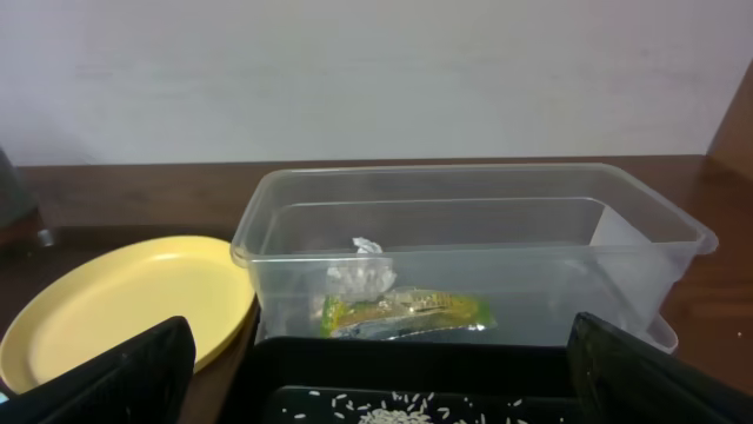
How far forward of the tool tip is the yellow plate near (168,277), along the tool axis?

23.5 centimetres

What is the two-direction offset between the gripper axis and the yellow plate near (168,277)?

left: 20.0 centimetres and down: 14.1 centimetres

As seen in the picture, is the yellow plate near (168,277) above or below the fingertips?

above

